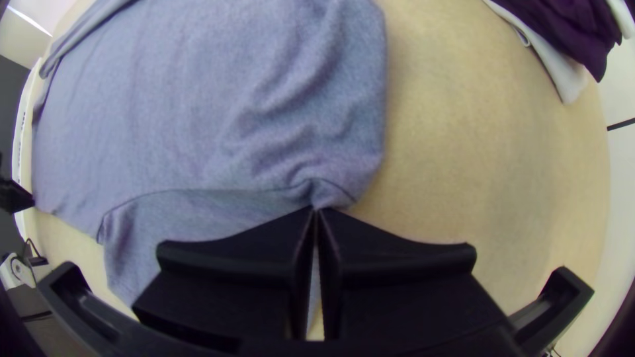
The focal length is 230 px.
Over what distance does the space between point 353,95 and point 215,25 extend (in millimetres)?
117

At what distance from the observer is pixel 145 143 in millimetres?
132

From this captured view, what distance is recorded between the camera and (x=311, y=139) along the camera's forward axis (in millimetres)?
117

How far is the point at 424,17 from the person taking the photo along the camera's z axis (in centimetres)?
13.1

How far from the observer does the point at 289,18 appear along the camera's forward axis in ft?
0.435

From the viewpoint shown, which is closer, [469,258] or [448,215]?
[469,258]

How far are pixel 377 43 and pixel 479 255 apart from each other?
0.489 feet

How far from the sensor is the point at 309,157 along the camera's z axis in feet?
0.380

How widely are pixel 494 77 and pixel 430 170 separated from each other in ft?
0.302

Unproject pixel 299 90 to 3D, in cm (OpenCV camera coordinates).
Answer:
(-1.0, -3.3, 11.7)

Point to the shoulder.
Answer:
[337,191]

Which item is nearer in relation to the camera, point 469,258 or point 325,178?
point 469,258

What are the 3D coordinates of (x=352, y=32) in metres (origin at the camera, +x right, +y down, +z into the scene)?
(0.020, -0.070, 0.119)

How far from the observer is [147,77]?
5.48 inches

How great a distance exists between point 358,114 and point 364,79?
2.0 cm

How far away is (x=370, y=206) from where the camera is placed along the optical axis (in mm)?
118

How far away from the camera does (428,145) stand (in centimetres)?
12.1

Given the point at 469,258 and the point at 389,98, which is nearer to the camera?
the point at 469,258
